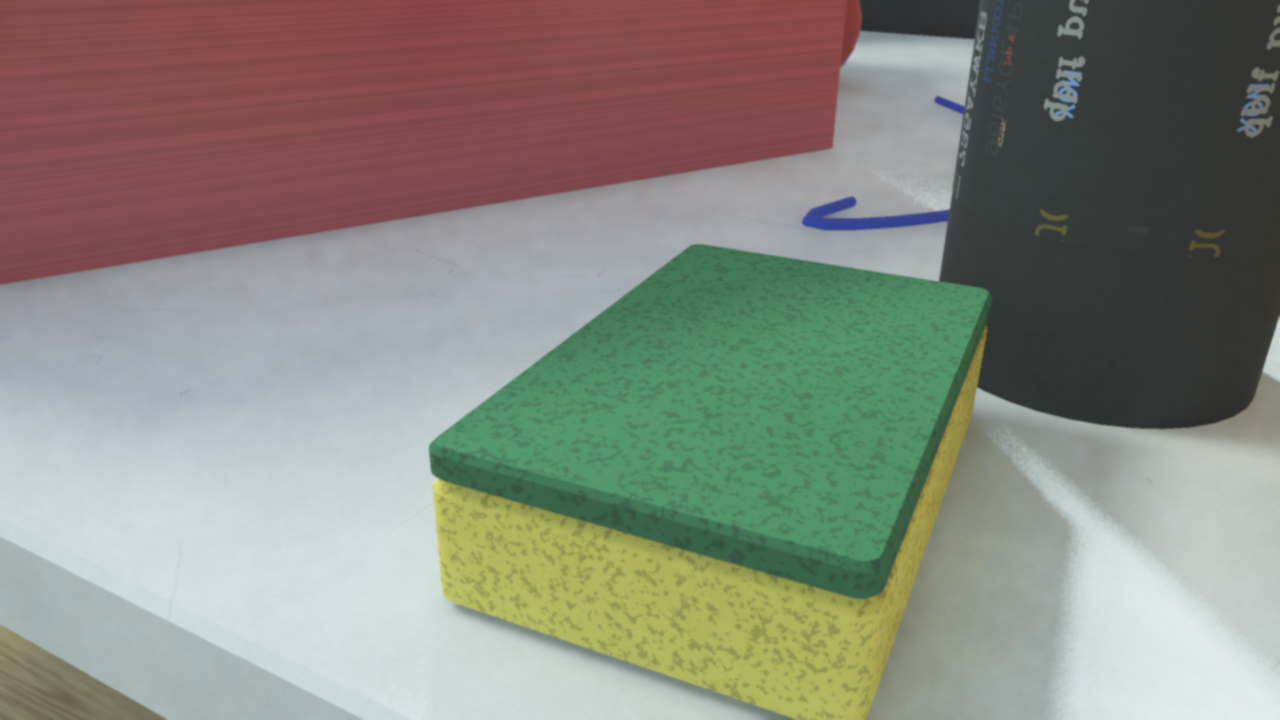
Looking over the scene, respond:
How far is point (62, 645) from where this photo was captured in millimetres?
185

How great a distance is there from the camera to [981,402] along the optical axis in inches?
8.96

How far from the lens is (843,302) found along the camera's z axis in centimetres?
20.2

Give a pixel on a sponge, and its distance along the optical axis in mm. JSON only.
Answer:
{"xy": [722, 475], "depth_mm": 141}

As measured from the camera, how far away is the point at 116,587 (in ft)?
0.55

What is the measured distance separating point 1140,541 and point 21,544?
202mm

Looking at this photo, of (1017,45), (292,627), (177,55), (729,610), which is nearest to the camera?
(729,610)

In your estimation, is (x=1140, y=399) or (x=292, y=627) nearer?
(x=292, y=627)

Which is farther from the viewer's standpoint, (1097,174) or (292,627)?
(1097,174)

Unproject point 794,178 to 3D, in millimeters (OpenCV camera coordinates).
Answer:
(63, -74, 404)

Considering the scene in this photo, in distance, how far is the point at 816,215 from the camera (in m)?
0.35

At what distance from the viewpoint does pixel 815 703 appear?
13.4cm

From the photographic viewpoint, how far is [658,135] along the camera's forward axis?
394mm

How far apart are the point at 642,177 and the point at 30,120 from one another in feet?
0.69

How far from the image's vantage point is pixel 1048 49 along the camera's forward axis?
19.9 centimetres

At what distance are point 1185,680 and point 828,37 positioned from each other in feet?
1.09

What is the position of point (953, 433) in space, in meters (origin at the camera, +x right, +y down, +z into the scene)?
(0.057, 0.013, 0.181)

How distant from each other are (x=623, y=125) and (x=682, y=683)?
0.28 meters
